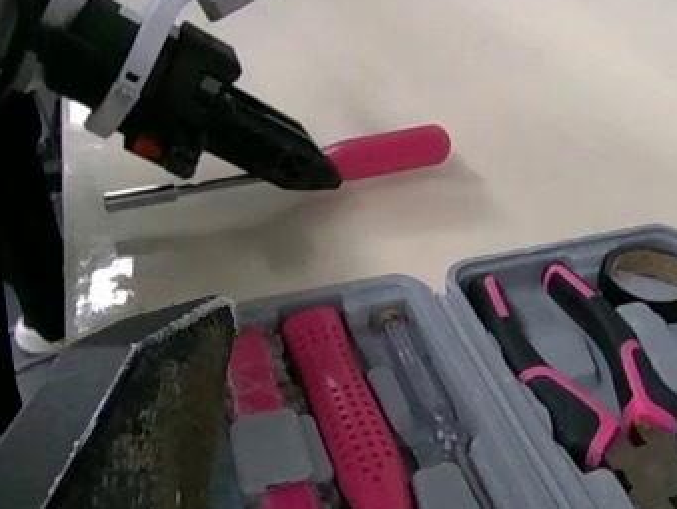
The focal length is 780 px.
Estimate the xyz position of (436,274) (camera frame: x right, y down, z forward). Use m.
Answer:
(0.044, 0.008, 0.349)

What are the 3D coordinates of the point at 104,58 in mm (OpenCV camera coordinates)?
(-99, -84, 348)

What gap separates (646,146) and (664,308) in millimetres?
165

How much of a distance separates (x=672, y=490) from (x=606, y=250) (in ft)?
0.410

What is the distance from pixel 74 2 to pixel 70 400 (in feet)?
1.022

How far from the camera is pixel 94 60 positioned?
13.67 inches

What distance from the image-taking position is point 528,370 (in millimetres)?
282

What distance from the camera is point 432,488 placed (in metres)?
0.245

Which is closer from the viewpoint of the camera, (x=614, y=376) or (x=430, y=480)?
(x=430, y=480)

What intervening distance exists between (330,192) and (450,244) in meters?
0.075

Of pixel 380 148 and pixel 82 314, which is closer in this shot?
pixel 82 314

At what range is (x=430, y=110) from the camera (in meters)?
0.481

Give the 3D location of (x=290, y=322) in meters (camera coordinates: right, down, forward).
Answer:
(-0.019, 0.026, 0.312)

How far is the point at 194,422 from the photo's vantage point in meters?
0.087

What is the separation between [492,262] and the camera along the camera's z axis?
0.328 m

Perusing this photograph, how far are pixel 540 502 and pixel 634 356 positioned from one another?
76 mm

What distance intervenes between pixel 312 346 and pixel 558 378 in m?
0.093

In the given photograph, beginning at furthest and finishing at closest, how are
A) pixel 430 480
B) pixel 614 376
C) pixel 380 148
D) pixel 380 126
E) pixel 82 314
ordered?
pixel 380 126
pixel 380 148
pixel 82 314
pixel 614 376
pixel 430 480

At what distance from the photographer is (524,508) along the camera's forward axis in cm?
23.5

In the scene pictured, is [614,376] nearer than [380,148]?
Yes

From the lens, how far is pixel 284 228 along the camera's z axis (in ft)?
1.258

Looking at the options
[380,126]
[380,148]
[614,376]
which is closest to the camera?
[614,376]

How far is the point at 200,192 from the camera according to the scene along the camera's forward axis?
412 millimetres
